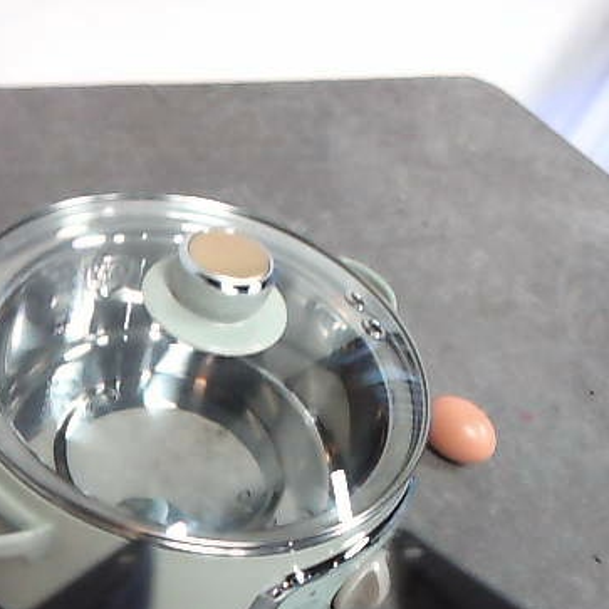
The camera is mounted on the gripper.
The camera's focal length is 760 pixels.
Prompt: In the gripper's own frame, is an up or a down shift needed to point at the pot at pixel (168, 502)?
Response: down

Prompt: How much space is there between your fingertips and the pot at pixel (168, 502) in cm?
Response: 31.7 centimetres

